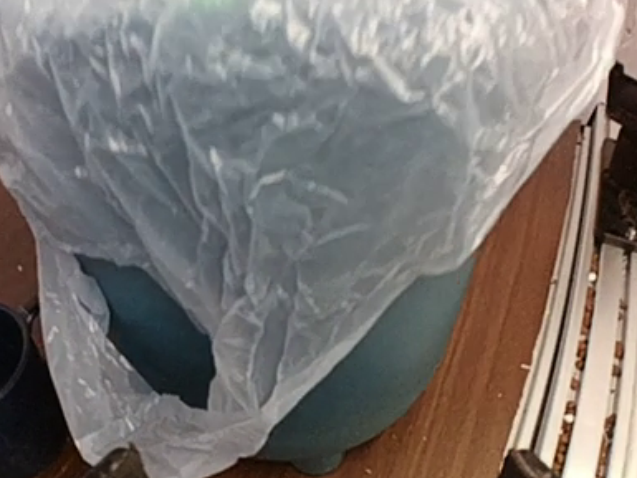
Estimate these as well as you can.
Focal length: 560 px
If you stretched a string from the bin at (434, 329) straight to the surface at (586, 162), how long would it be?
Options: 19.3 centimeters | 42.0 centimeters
42.0 centimeters
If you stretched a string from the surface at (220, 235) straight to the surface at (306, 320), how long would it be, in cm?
3.1 centimeters
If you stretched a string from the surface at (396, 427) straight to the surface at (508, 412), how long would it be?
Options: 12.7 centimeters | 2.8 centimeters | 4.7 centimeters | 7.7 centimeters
7.7 centimeters
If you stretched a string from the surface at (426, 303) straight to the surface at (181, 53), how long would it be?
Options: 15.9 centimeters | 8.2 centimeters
15.9 centimeters
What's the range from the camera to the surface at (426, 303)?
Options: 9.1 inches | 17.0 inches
9.1 inches
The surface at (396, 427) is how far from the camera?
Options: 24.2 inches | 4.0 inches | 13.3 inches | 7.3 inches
13.3 inches
